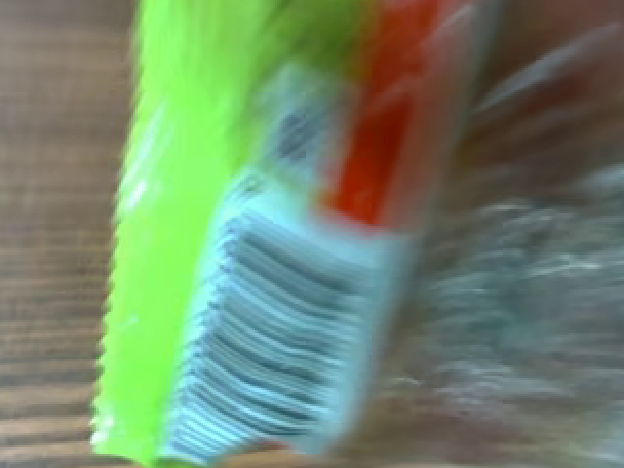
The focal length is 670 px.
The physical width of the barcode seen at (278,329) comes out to 1 inch.
